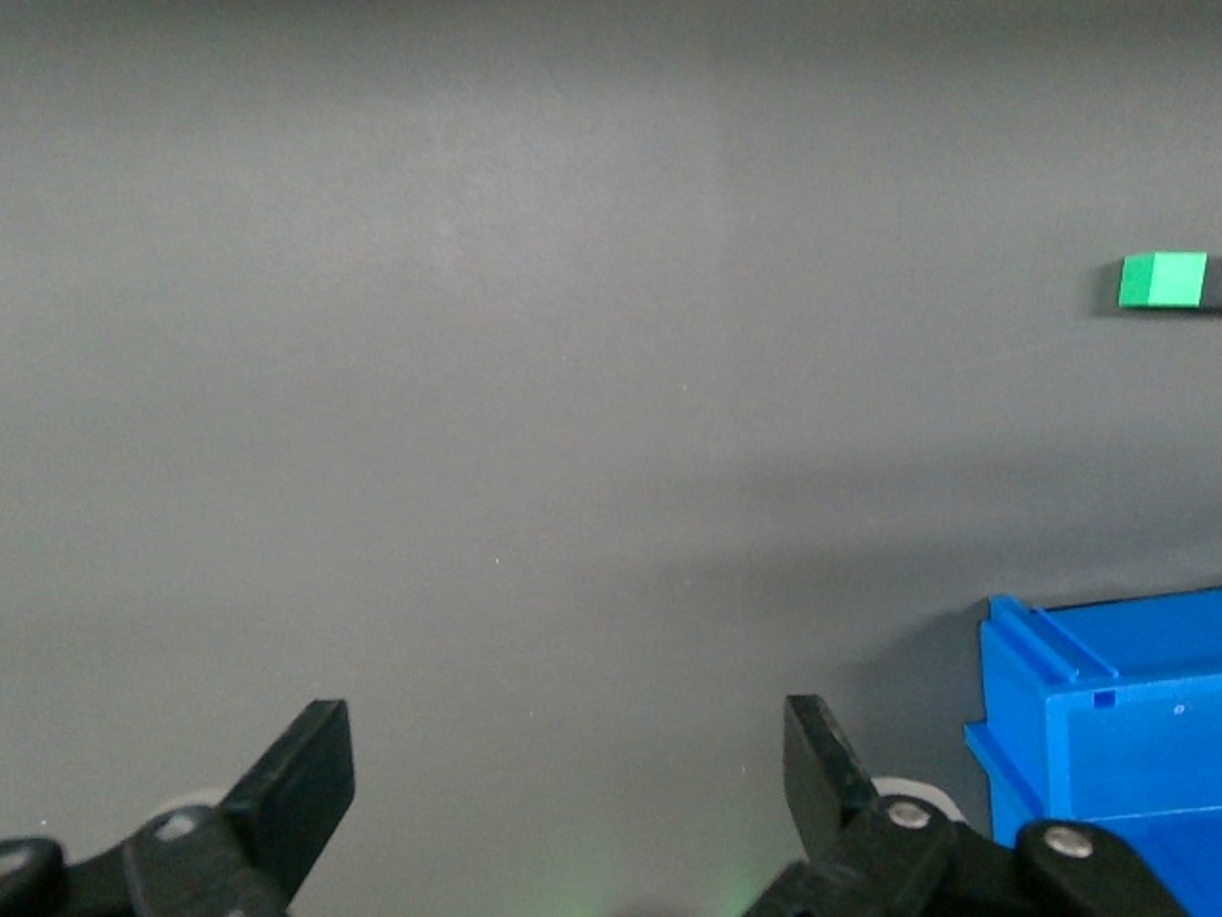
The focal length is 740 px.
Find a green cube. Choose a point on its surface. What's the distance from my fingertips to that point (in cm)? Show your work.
Where the fingertips would meet: at (570, 746), depth ≈ 16.4 cm
Green cube: at (1159, 277), depth ≈ 51.6 cm
Forward = object depth − fingertip depth = 51.6 − 16.4 = 35.2 cm
Right of the fingertips ≈ 39.2 cm
Down from the fingertips ≈ -19.5 cm
Straight-line distance = √(forward² + right² + down²) = √(35.2² + 39.2² + (-19.5)²) = 56.2 cm
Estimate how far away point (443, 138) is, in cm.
55.1
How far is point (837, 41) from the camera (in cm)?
52.2
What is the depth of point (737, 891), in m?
0.685
